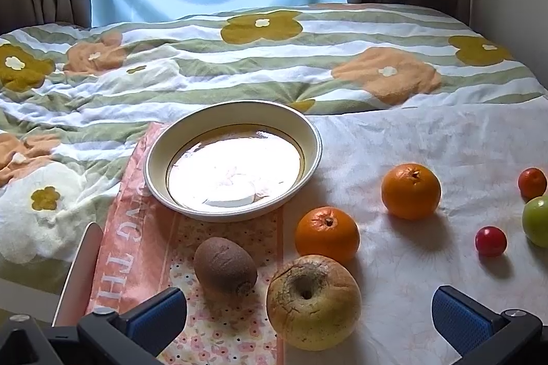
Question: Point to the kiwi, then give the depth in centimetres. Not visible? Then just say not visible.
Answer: [224, 264], 31.2 centimetres

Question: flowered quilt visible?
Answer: yes

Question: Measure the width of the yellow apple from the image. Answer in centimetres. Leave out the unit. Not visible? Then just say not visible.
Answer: 6.9

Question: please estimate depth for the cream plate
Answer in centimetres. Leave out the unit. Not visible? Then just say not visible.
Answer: 43.2

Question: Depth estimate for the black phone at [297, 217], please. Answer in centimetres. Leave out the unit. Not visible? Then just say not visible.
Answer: not visible

